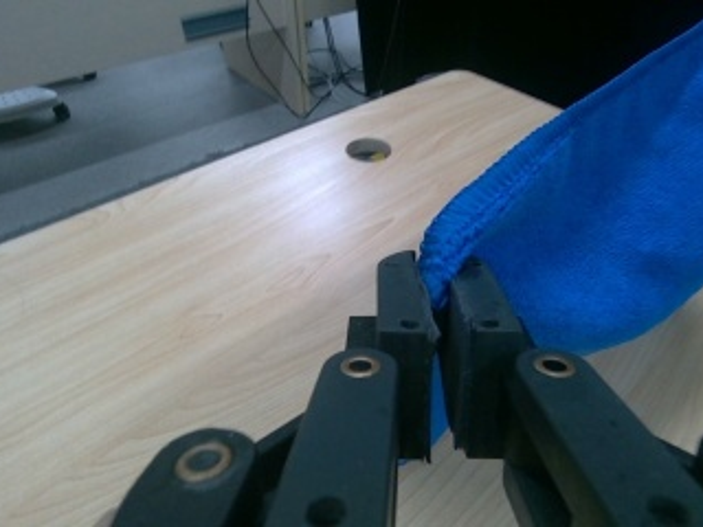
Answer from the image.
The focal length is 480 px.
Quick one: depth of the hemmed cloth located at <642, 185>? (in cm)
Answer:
16.7 cm
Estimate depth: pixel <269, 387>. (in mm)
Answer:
309 mm
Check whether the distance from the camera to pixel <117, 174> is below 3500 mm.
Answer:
yep
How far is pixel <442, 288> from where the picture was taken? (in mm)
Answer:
96 mm
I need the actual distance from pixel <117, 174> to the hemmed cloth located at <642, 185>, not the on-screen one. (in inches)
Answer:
62.6 in
